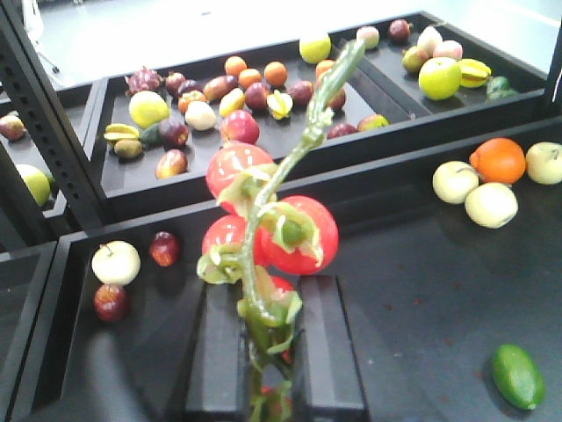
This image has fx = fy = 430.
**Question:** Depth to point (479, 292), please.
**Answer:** 714 mm

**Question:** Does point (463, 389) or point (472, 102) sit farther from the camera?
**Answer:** Point (472, 102)

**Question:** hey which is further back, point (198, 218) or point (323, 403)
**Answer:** Point (198, 218)

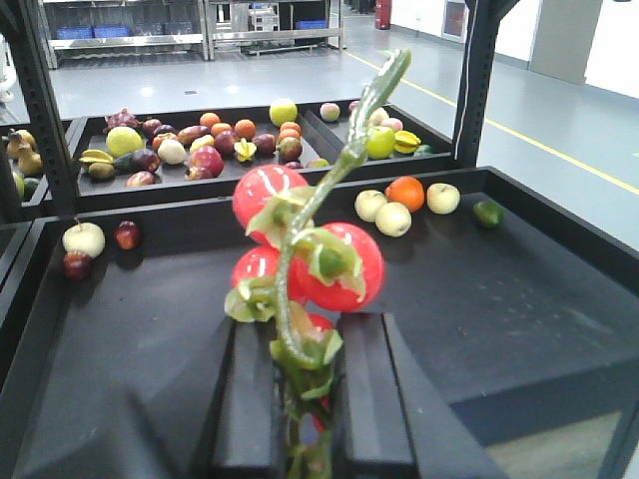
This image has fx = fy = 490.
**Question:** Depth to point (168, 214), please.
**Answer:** 1191 mm

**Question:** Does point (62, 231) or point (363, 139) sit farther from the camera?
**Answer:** Point (62, 231)

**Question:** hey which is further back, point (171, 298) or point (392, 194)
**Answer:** Point (392, 194)

